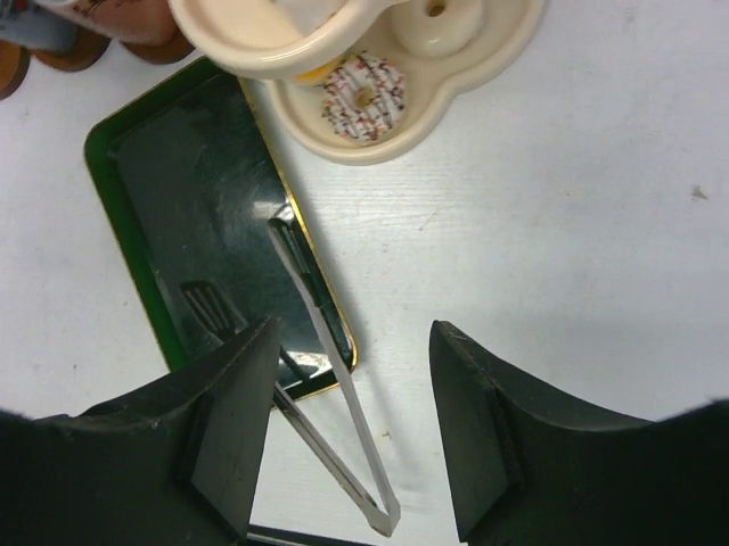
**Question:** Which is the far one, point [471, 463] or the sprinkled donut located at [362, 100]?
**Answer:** sprinkled donut located at [362, 100]

